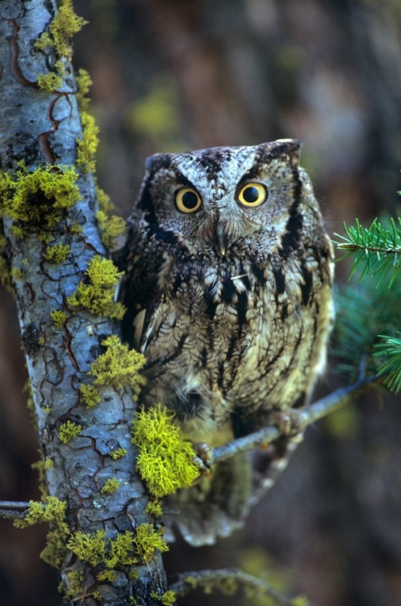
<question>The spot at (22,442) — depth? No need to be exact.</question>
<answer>58 centimetres</answer>
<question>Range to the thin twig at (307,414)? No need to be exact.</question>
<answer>43 centimetres</answer>
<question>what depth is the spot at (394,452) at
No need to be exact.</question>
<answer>64 centimetres</answer>
